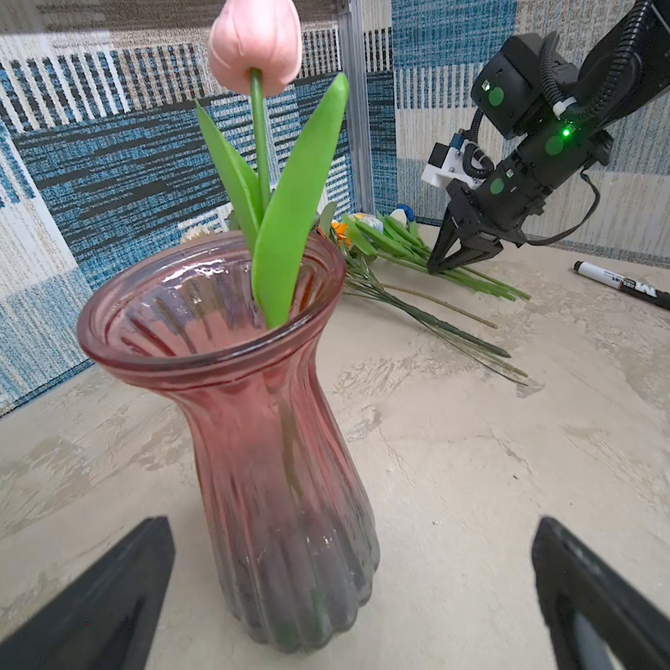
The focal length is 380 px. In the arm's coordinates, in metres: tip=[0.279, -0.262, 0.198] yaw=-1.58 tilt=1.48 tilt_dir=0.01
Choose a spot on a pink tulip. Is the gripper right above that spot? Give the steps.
Pink tulip: at (255, 36)
Spot straight below the gripper: below the image
Offset right in the image ≈ -0.024 m
Offset up in the image ≈ 0.121 m
Image right, in the arm's axes = (cos(yaw), sin(yaw)) = (cos(-1.58), sin(-1.58)) = (-0.009, -1.000)
Image up, in the arm's axes = (-sin(yaw), cos(yaw)) = (1.000, -0.009)
Move = offset right × image right + offset up × image up = -0.024 × (-0.009, -1.000) + 0.121 × (1.000, -0.009) = (0.121, 0.023) m
New position = tip + move = (0.279, -0.262) + (0.121, 0.023) = (0.400, -0.239) m
Length of the move = √(0.121² + 0.023²) = 0.123 m
Lined up (within 0.02 m)? 0.123 ≥ 0.02, so no
